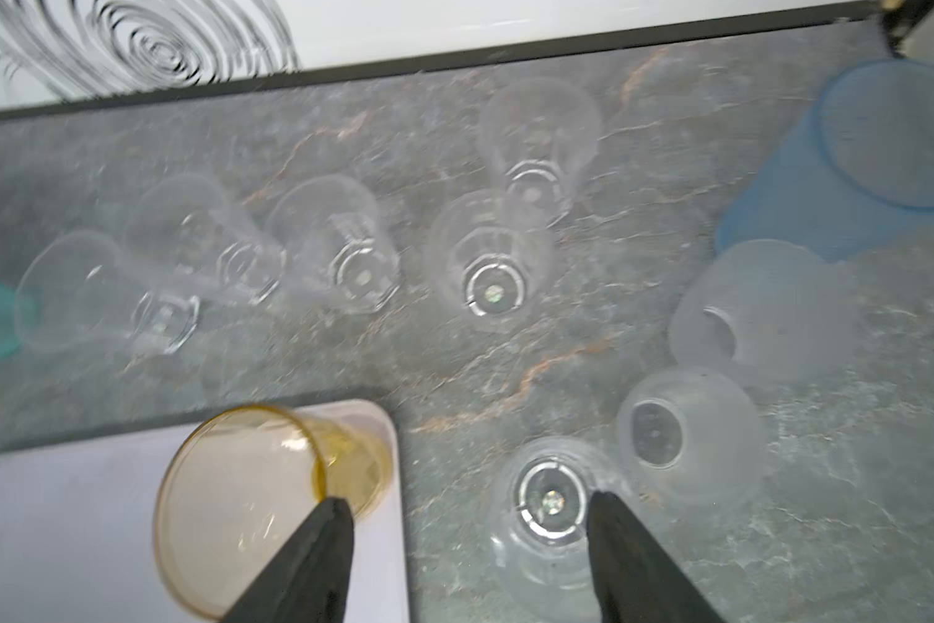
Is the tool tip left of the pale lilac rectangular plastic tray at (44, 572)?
No.
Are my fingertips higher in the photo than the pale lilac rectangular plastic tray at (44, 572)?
Yes.
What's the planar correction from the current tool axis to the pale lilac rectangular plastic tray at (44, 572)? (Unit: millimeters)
In the gripper's own frame, pointing the fingers straight at the pale lilac rectangular plastic tray at (44, 572) calls for a shift of 330 millimeters to the left and 254 millimeters down.
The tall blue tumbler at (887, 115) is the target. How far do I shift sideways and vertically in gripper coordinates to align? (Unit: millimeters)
To line the gripper up with the tall blue tumbler at (887, 115) in its own frame, it should move 225 millimeters to the right and 60 millimeters up.
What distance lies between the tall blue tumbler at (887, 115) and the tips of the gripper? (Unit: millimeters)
The tall blue tumbler at (887, 115) lies roughly 286 millimeters from the fingertips.
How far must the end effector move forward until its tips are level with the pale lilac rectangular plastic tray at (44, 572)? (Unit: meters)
The pale lilac rectangular plastic tray at (44, 572) lies ahead of the gripper tips, along the gripper axis, by 0.136 meters.
